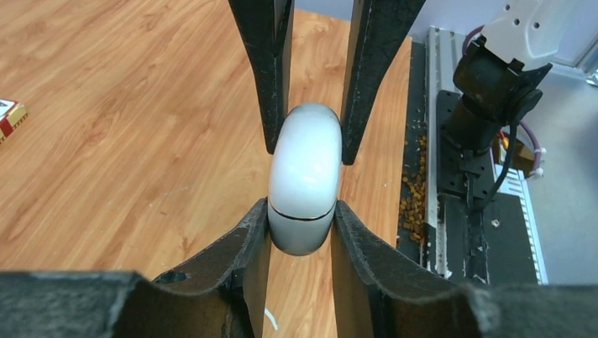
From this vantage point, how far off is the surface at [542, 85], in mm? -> 613 millimeters
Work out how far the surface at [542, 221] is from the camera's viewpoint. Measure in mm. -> 423 millimeters
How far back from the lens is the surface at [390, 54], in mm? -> 112 millimeters
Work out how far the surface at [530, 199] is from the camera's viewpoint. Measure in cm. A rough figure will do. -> 44 centimeters
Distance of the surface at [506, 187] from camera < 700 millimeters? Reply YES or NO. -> YES
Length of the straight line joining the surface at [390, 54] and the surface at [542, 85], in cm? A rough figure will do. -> 65 centimeters
